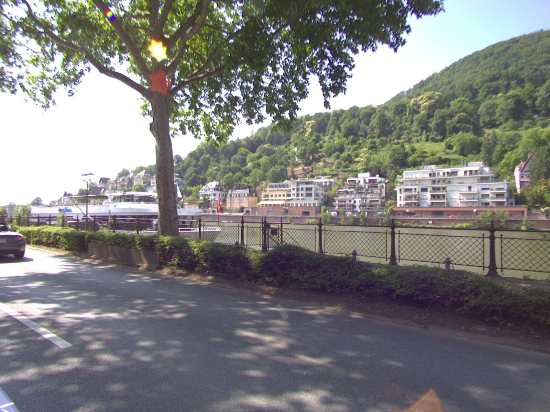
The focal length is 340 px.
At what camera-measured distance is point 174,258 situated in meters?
8.86

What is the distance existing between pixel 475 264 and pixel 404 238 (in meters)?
1.70

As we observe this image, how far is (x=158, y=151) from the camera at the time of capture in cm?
1208

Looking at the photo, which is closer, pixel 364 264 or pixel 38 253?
pixel 364 264

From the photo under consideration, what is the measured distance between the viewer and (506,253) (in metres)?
8.28

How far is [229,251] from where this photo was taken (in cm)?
764

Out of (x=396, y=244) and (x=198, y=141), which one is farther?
(x=198, y=141)

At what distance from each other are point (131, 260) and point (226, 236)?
4.15m

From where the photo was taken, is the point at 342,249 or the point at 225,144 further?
the point at 225,144

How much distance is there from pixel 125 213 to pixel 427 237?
33.4 m

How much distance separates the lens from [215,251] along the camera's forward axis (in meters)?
7.94

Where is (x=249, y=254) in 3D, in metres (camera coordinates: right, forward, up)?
(-0.56, 7.46, -1.02)

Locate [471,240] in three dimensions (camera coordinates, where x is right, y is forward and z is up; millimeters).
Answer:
(4702, 8617, -809)

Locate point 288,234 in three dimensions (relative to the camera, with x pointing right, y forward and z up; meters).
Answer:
(0.44, 11.91, -0.96)

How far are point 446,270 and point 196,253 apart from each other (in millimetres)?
6341

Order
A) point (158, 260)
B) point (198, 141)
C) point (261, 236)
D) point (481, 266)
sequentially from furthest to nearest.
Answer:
point (198, 141) → point (261, 236) → point (158, 260) → point (481, 266)

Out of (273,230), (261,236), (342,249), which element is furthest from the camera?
(261,236)

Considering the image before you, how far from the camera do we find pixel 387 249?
9789 mm

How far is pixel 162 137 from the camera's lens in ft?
39.5

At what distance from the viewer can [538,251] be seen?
7858 millimetres

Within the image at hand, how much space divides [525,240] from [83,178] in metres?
21.3

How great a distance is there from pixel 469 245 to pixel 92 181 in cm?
1963

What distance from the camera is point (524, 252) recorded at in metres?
8.10
